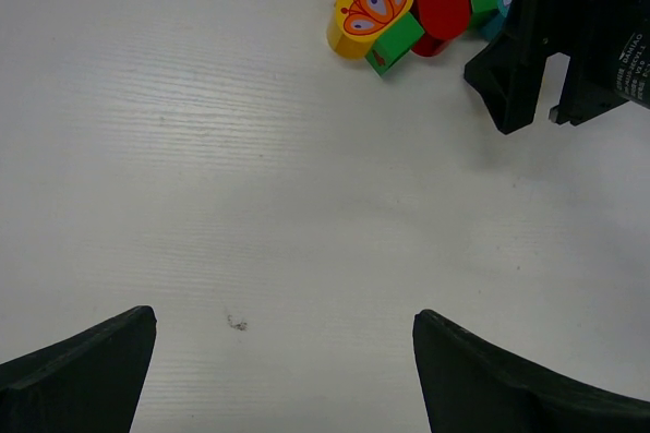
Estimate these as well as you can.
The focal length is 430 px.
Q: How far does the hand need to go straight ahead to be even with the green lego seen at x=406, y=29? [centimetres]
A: 23.6 cm from the fingertips.
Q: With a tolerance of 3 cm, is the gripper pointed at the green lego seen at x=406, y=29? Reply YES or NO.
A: NO.
